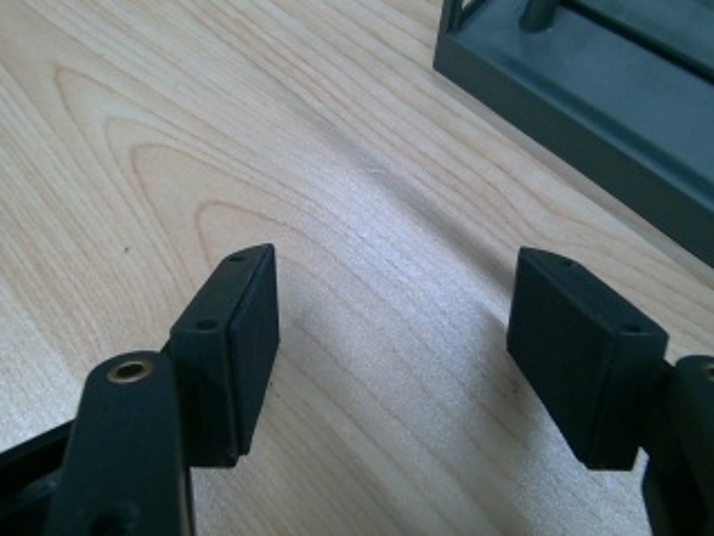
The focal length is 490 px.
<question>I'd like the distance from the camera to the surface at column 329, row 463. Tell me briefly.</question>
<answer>97 millimeters.</answer>
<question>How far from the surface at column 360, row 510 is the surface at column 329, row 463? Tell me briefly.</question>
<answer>11 millimeters</answer>
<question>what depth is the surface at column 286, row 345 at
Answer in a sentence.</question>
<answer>That's 109 millimeters.</answer>
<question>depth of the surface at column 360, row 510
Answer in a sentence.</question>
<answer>It's roughly 93 millimeters from the lens.</answer>
